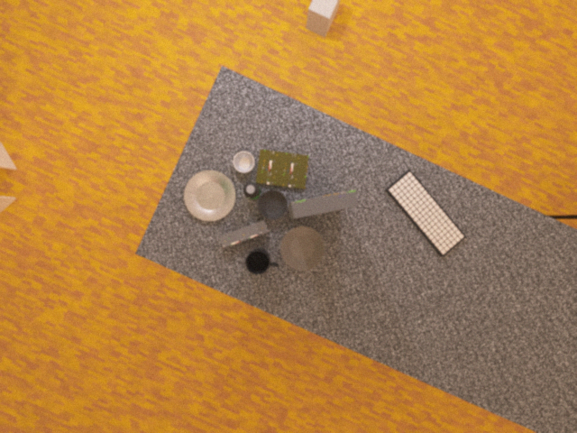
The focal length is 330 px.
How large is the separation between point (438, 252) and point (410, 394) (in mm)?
1427

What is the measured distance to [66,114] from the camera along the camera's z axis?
7.268 ft

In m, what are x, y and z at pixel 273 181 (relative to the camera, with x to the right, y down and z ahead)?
(-0.059, -0.138, 1.323)

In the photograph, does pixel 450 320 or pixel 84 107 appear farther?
pixel 84 107

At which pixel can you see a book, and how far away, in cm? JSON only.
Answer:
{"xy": [282, 169], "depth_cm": 132.4}

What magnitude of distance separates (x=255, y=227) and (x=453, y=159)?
5.464 feet

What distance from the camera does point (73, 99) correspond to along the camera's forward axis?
2.218m

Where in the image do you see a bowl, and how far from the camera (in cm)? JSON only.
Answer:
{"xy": [243, 161], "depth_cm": 133.0}

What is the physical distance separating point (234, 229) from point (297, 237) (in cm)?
25.4

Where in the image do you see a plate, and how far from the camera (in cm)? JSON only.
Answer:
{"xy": [209, 196], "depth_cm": 132.4}

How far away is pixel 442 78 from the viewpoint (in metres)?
2.289

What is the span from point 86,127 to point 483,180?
271.6 cm

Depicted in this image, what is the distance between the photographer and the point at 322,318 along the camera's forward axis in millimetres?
1336

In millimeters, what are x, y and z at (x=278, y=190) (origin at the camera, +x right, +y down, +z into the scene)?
(-41, -101, 1305)

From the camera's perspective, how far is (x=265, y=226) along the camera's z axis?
50.98 inches

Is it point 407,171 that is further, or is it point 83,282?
point 83,282

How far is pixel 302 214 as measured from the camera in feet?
3.394

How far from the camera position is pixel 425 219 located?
133.5 centimetres

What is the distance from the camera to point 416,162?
4.440ft

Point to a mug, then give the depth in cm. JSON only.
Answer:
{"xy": [259, 262], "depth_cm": 132.7}

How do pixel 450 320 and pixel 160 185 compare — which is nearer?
pixel 450 320
